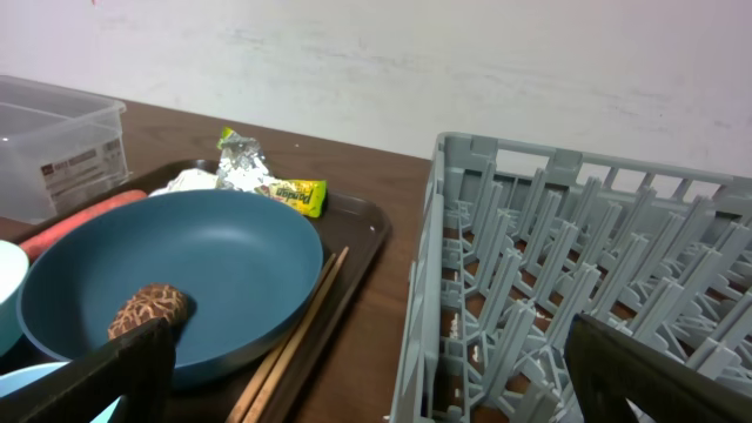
L/R offset to the snack wrapper @ (243, 174) from the tips (inches)?
=> 6.0 inches to the left
From where this photo was taken, how far away is the snack wrapper @ (243, 174) (inches)?
=> ~17.5 inches
